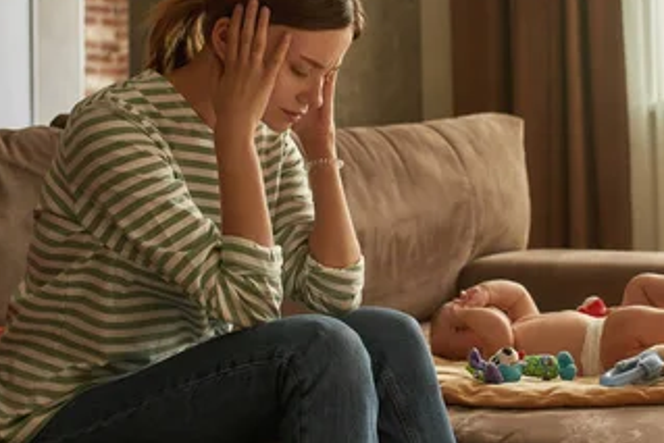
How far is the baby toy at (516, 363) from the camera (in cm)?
211.5
